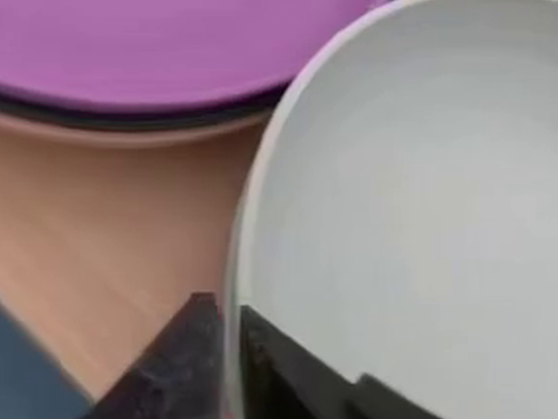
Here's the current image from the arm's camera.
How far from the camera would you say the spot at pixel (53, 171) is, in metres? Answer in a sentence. As far as I can tell, the spot at pixel (53, 171) is 0.168 m from the camera.
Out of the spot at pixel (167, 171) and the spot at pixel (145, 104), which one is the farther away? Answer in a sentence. In terms of distance to the camera, between the spot at pixel (167, 171) and the spot at pixel (145, 104) the larger belongs to the spot at pixel (167, 171).
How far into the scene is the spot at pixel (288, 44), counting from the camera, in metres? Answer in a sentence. The spot at pixel (288, 44) has a depth from the camera of 0.177 m.
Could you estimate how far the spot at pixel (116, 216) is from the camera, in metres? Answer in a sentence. From the viewpoint of this photo, the spot at pixel (116, 216) is 0.169 m away.
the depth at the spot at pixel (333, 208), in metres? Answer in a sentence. Relative to the camera, the spot at pixel (333, 208) sits at a depth of 0.162 m.
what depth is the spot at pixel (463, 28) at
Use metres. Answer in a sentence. The spot at pixel (463, 28) lies at roughly 0.176 m from the camera.
